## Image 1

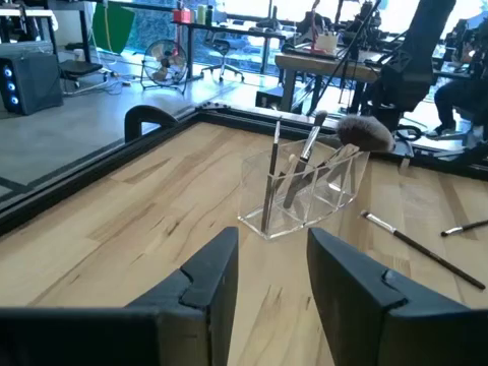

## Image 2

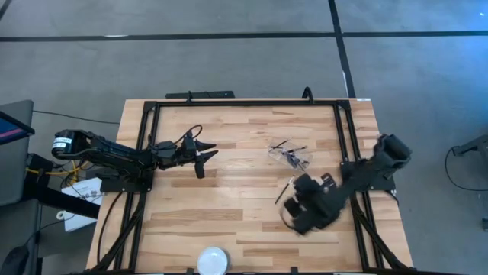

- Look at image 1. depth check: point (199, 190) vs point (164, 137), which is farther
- point (164, 137)
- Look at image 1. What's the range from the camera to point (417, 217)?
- approximately 443 mm
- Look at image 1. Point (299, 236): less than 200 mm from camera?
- no
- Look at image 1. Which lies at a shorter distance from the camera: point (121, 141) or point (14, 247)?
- point (14, 247)
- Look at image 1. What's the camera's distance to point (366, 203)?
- approximately 465 mm
